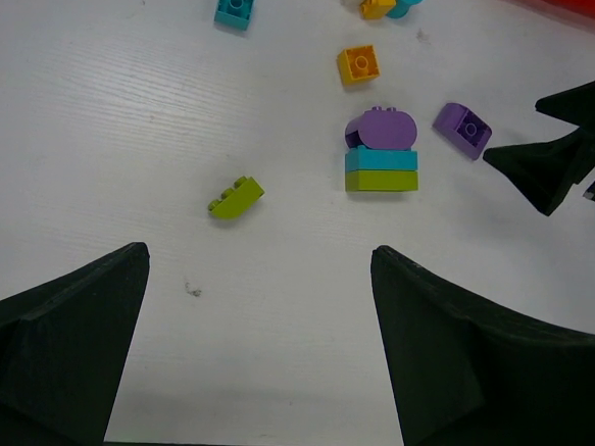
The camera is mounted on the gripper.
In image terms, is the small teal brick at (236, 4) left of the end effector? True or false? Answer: True.
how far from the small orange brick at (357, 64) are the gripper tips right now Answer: 30.9 centimetres.
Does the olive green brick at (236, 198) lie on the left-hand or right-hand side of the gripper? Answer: Left.
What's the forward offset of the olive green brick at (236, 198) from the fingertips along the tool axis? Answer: 14.1 centimetres.
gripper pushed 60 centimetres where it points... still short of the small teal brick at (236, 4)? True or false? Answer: False.
